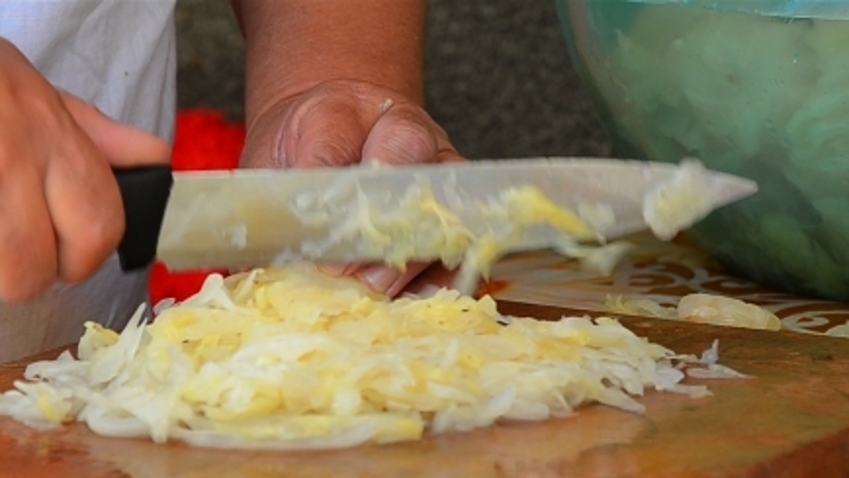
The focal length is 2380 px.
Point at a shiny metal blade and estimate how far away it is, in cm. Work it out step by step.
Location: (347, 194)
Endpoints: (165, 224), (752, 183)
Apparent size = √((752 − 165)² + (224 − 183)²) = 588 px
Physical size ≈ 19.5 cm
Depth = focal length × physical size / apparent size = 2380 × 19.5 / 588 = 78.9 cm
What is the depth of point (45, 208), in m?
0.73
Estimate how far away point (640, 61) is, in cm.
89.5
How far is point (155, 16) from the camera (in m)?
0.91
